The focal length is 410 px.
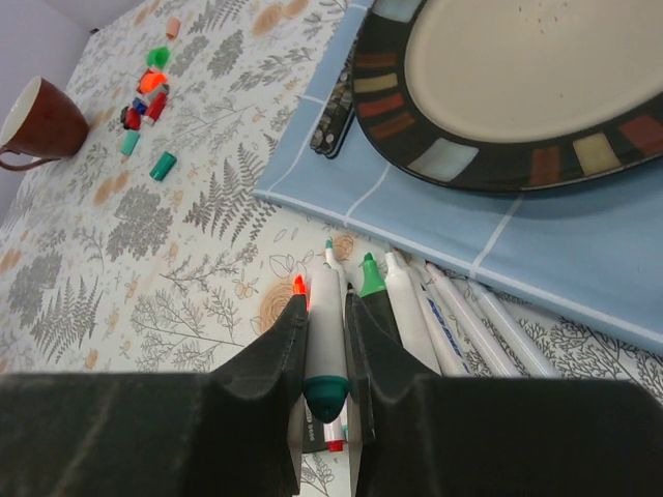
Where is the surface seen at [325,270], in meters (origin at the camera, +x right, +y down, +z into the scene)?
(-0.002, 0.007, 0.156)

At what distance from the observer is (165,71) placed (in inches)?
20.47

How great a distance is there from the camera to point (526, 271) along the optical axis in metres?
0.173

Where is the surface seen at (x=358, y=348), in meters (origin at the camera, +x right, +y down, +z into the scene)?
(0.006, 0.022, 0.094)

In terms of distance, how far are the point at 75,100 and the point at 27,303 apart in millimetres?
393

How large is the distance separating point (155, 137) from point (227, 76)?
0.118 metres

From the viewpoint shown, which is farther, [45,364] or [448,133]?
[45,364]

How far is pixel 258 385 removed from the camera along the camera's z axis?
0.230 ft

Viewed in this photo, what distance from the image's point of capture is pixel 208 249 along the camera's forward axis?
33.4 centimetres

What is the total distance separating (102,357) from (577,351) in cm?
38.0

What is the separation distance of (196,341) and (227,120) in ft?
0.686

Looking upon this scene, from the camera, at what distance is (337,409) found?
100 millimetres

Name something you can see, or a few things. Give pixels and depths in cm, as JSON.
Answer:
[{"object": "plate", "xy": [413, 114], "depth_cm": 23.2}, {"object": "blue mat", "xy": [435, 222], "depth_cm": 20.8}]

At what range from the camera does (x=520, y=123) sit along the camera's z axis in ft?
0.650

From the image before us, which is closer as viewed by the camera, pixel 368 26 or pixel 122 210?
pixel 368 26

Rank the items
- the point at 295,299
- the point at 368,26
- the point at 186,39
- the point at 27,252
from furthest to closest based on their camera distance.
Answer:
the point at 27,252, the point at 186,39, the point at 368,26, the point at 295,299

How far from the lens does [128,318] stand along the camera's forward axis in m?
0.369

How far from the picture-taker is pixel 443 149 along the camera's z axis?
0.686 feet
